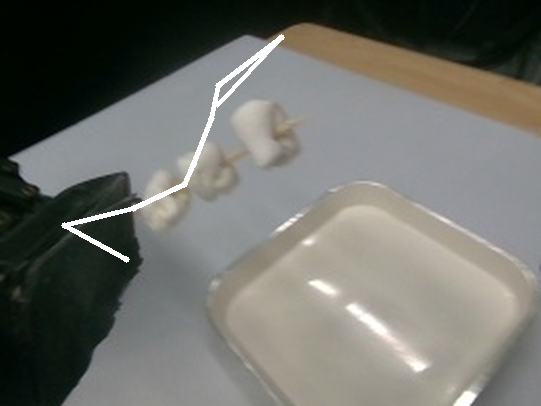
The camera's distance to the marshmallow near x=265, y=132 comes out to 170 mm.
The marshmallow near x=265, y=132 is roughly 18 mm across.
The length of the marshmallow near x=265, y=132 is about 26 mm.
